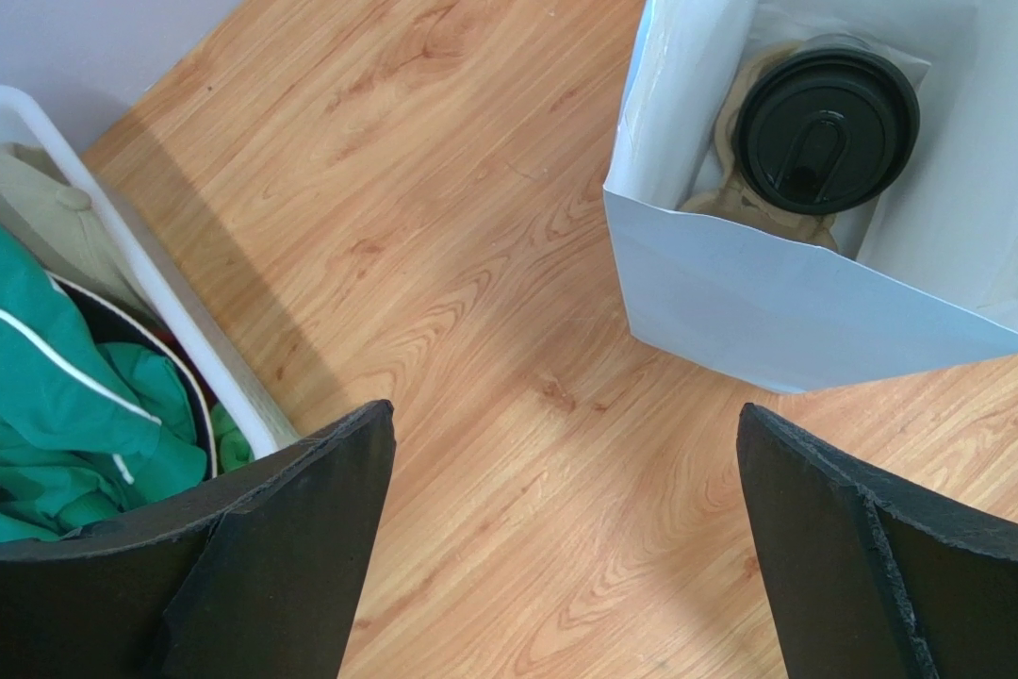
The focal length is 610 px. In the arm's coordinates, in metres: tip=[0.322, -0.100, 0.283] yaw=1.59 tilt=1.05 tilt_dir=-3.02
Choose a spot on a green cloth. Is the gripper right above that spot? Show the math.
Green cloth: pixel (45, 430)
Spot straight below the gripper: (634, 438)
Offset right in the picture: about -0.279 m
Offset up in the picture: about -0.002 m
Picture right, in the arm's axes = (cos(yaw), sin(yaw)) = (cos(1.59), sin(1.59)) = (-0.019, 1.000)
Picture up, in the arm's axes = (-sin(yaw), cos(yaw)) = (-1.000, -0.019)
Move = offset right * picture right + offset up * picture up = -0.279 * (-0.019, 1.000) + (-0.002) * (-1.000, -0.019) = (0.007, -0.279) m
New position = tip + move = (0.322, -0.100) + (0.007, -0.279) = (0.329, -0.379) m
Length of the move = sqrt(0.007^2 + (-0.279)^2) = 0.279 m
Lined up (within 0.02 m)? 0.279 >= 0.02, so no
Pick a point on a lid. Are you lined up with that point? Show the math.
Lid: pixel (829, 114)
Spot straight below the gripper: (634, 438)
Offset right in the picture: about 0.105 m
Offset up in the picture: about 0.159 m
Picture right, in the arm's axes = (cos(yaw), sin(yaw)) = (cos(1.59), sin(1.59)) = (-0.019, 1.000)
Picture up, in the arm's axes = (-sin(yaw), cos(yaw)) = (-1.000, -0.019)
Move = offset right * picture right + offset up * picture up = 0.105 * (-0.019, 1.000) + 0.159 * (-1.000, -0.019) = (-0.161, 0.102) m
New position = tip + move = (0.322, -0.100) + (-0.161, 0.102) = (0.161, 0.002) m
Length of the move = sqrt((-0.161)^2 + 0.102^2) = 0.191 m
Lined up (within 0.02 m)? 0.191 >= 0.02, so no
